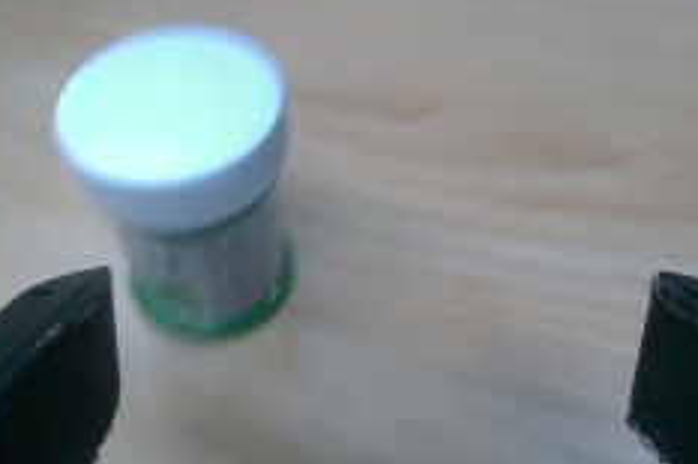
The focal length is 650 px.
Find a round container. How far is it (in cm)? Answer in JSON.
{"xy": [172, 136], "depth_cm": 11.1}
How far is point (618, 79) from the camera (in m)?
0.196
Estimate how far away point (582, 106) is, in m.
0.189
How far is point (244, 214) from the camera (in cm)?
12.1
